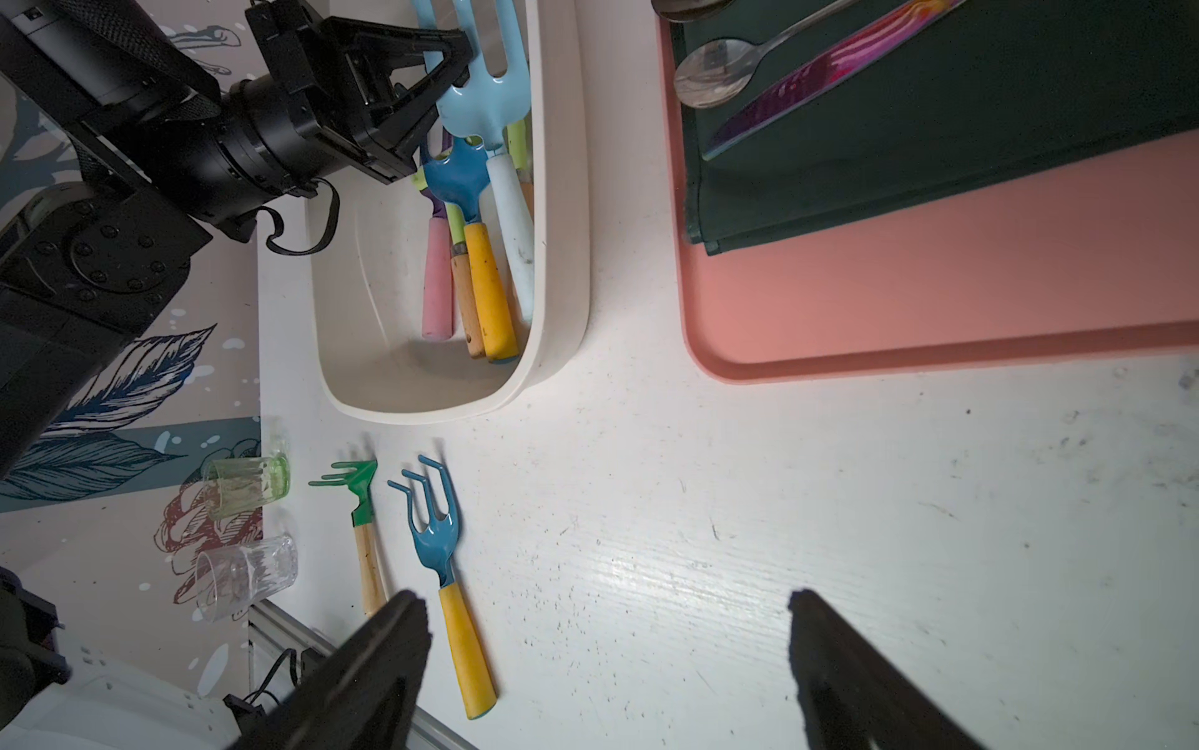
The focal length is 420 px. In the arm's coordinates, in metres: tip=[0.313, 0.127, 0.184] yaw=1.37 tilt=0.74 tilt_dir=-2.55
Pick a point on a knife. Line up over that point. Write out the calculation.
Knife: pixel (831, 67)
Spot straight below the gripper: (770, 474)
Error right in the picture ~ 0.035 m
Error up in the picture ~ 0.200 m
Picture right, in the arm's axes = (cos(yaw), sin(yaw)) = (cos(1.37), sin(1.37)) = (0.199, 0.980)
Picture up, in the arm's axes = (-sin(yaw), cos(yaw)) = (-0.980, 0.199)
Move = error right * picture right + error up * picture up = 0.035 * (0.199, 0.980) + 0.200 * (-0.980, 0.199) = (-0.189, 0.074) m
Target = tip + move = (0.313, 0.127) + (-0.189, 0.074) = (0.124, 0.201) m
Distance to move = sqrt((-0.189)**2 + 0.074**2) = 0.203 m
Lined up before moving (within 0.02 m)? 0.203 >= 0.02, so no
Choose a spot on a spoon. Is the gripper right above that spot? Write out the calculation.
Spoon: pixel (713, 75)
Spot straight below the gripper: (770, 474)
Error right in the picture ~ -0.023 m
Error up in the picture ~ 0.211 m
Picture right, in the arm's axes = (cos(yaw), sin(yaw)) = (cos(1.37), sin(1.37)) = (0.199, 0.980)
Picture up, in the arm's axes = (-sin(yaw), cos(yaw)) = (-0.980, 0.199)
Move = error right * picture right + error up * picture up = -0.023 * (0.199, 0.980) + 0.211 * (-0.980, 0.199) = (-0.211, 0.019) m
Target = tip + move = (0.313, 0.127) + (-0.211, 0.019) = (0.102, 0.146) m
Distance to move = sqrt((-0.211)**2 + 0.019**2) = 0.212 m
Lined up (within 0.02 m)? 0.212 >= 0.02, so no
